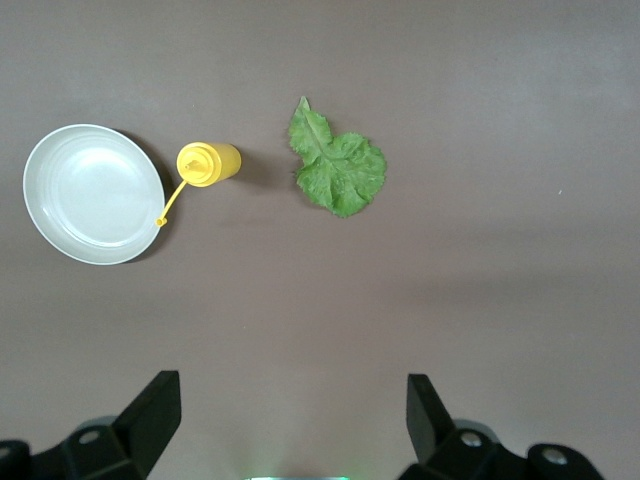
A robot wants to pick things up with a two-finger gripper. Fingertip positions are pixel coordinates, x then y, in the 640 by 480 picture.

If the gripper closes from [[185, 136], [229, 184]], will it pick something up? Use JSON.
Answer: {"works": true}

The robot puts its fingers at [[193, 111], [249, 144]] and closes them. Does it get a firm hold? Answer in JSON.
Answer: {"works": false, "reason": "misses"}

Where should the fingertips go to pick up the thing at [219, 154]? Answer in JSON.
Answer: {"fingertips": [[176, 152], [227, 182]]}

